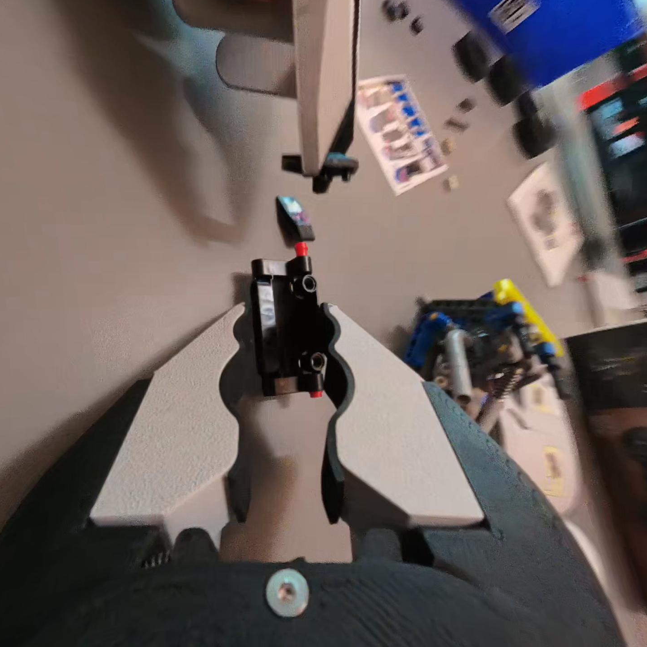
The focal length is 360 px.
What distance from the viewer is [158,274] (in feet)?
0.44

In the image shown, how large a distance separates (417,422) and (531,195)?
1.375ft

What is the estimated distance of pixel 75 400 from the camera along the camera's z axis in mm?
105

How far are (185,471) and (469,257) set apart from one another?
0.928 ft

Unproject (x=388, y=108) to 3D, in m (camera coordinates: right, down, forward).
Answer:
(0.044, -0.153, 0.275)

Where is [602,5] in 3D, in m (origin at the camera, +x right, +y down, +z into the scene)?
(0.288, -0.332, 0.432)

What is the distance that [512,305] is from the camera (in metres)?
0.18

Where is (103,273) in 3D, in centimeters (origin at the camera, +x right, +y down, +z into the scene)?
(-7.8, -1.7, 12.1)

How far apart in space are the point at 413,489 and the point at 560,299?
41.2 cm

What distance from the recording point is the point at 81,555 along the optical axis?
0.170 feet

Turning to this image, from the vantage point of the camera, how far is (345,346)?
0.350ft

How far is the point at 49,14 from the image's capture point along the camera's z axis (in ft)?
0.43

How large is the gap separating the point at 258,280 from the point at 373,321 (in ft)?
0.27

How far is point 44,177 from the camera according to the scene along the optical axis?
4.59 inches

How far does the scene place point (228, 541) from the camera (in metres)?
0.12

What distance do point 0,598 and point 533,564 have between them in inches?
3.13

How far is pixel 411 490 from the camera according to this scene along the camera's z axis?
0.07 m
